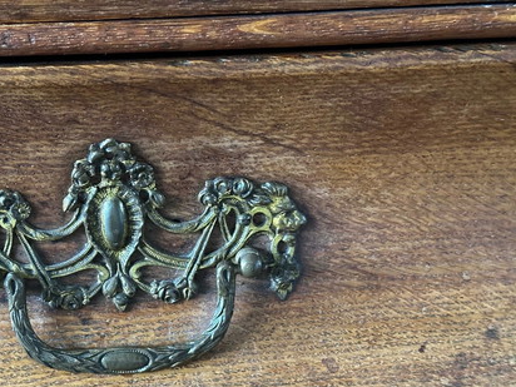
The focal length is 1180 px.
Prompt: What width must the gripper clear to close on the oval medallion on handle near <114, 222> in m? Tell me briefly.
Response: About 0.009 meters, judging by the image.

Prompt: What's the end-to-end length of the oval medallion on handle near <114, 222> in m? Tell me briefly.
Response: I'd say 0.018 meters.

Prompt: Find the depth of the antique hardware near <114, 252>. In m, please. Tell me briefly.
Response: About 0.411 meters.

